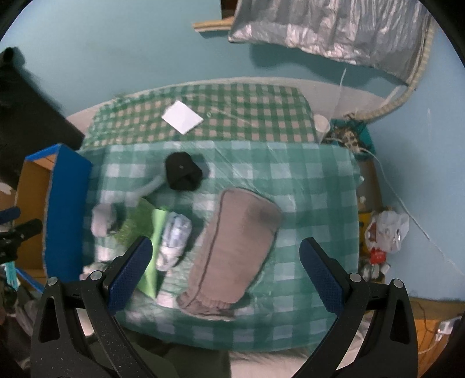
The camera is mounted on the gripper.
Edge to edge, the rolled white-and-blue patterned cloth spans 3.7 centimeters.
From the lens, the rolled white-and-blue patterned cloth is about 24.3 centimeters away.
